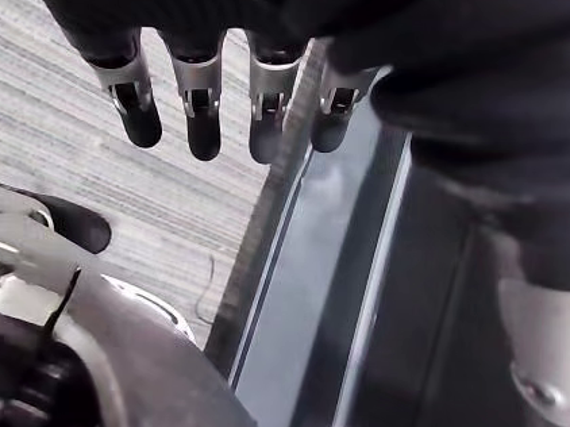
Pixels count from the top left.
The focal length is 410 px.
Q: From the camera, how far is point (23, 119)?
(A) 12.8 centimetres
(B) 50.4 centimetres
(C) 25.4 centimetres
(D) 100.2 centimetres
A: B
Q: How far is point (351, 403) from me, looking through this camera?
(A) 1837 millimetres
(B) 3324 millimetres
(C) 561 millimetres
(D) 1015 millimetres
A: C
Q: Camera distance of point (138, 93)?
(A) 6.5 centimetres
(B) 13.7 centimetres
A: B
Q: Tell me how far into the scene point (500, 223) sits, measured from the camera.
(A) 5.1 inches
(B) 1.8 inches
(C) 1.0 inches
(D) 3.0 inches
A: D
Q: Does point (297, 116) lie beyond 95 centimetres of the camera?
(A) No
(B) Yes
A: A
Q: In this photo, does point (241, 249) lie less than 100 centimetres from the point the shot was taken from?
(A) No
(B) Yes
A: B
